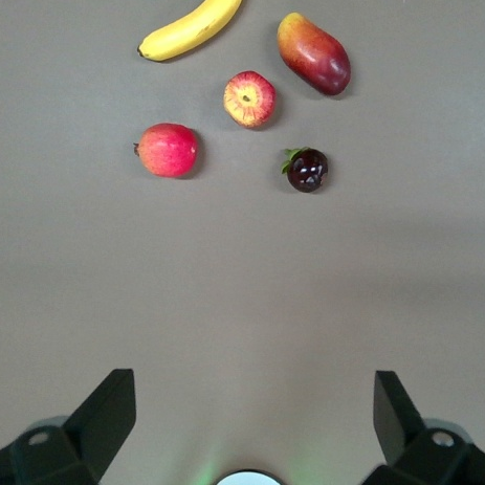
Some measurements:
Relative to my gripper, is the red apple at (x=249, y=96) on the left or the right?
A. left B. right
A
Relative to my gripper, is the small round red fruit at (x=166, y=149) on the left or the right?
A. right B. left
B
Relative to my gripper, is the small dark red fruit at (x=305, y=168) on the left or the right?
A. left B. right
B
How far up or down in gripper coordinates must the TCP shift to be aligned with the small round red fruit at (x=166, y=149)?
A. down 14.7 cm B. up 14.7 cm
B
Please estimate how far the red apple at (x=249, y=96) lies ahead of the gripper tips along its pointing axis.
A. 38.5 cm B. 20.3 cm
A
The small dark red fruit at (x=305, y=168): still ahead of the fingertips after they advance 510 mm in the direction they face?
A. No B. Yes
A
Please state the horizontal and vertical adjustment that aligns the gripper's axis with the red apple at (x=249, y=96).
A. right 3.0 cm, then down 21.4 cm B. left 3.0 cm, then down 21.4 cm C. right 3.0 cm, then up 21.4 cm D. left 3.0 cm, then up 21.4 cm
D
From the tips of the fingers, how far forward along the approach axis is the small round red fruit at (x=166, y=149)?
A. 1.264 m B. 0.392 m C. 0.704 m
B
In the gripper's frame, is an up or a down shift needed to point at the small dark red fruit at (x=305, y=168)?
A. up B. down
A
